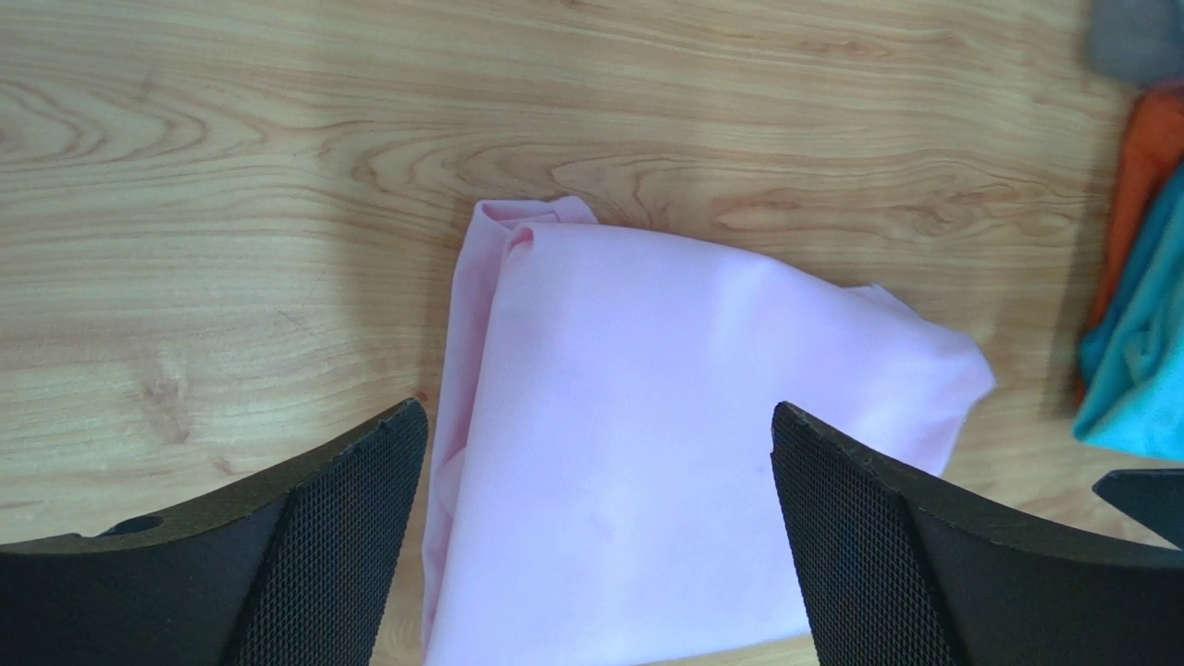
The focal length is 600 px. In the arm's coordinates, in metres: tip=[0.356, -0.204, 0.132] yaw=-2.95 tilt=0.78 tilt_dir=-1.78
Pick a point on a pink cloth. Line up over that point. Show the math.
Pink cloth: at (639, 339)
Spot straight below the gripper: (524, 356)
Gap right in the picture ≈ 0.045 m
Gap up in the picture ≈ 0.003 m
Picture right, in the arm's axes = (cos(yaw), sin(yaw)) = (cos(-2.95), sin(-2.95)) = (-0.982, -0.190)
Picture up, in the arm's axes = (-sin(yaw), cos(yaw)) = (0.190, -0.982)
Move = gap right · picture right + gap up · picture up = 0.045 · (-0.982, -0.190) + 0.003 · (0.190, -0.982) = (-0.044, -0.011) m
Target = tip + move = (0.356, -0.204) + (-0.044, -0.011) = (0.312, -0.215) m
Length of the move = √((-0.044)² + (-0.011)²) = 0.045 m
Lined up already (within 0.02 m)? 0.045 ≥ 0.02, so no
